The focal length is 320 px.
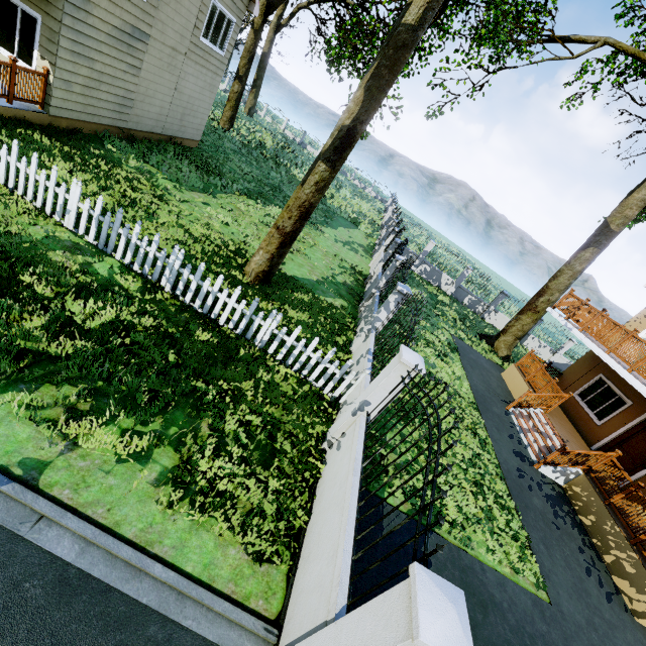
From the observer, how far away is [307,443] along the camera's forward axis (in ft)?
18.8

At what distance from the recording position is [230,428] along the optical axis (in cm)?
535

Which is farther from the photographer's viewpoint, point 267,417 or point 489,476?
point 489,476

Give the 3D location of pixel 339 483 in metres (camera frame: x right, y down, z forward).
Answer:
(0.24, 2.31, 4.63)

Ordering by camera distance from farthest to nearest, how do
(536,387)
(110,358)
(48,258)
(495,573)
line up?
(536,387)
(495,573)
(48,258)
(110,358)

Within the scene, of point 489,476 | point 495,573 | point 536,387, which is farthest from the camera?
point 536,387

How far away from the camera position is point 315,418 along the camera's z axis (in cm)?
632

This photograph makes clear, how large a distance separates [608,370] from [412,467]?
11.9 m

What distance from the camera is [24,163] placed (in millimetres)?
6086

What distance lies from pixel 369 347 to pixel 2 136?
32.2 ft

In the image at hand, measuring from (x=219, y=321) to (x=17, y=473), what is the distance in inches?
150

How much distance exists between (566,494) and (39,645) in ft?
41.6

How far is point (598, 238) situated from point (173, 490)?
19.7 meters

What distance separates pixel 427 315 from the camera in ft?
55.9

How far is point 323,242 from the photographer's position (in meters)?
15.8

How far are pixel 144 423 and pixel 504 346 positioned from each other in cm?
1872

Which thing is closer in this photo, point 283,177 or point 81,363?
point 81,363

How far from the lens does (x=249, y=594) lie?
379 centimetres

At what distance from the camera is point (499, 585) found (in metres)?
5.86

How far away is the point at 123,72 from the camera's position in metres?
10.4

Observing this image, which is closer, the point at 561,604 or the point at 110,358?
the point at 110,358

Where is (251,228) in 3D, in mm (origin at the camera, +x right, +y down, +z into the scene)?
(-2597, -3445, 11789)

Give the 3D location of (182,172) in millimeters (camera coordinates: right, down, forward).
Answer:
(-5289, -5668, 12133)
